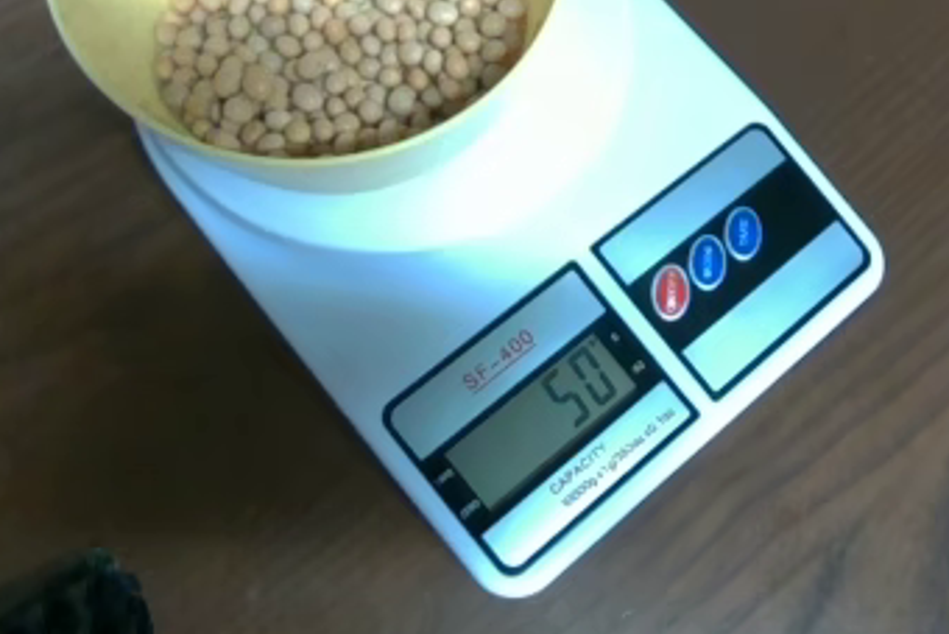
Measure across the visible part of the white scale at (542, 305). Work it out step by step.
Physical span ≈ 15.1 cm
Edges: (321, 382), (715, 57)
Apparent span = √((715 - 321)² + (382 - 57)²) = 511 px
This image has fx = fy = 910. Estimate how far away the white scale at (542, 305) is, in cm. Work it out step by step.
Distance from the camera = focal length × physical span / apparent span = 910 × 15.1 / 511 = 26.9 cm
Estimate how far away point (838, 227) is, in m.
0.272
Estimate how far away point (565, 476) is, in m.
0.240
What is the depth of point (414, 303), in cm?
24.4
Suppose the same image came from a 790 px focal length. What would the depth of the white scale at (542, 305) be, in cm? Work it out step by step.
Distance from the camera = focal length × physical span / apparent span = 790 × 15.1 / 511 = 23.3 cm
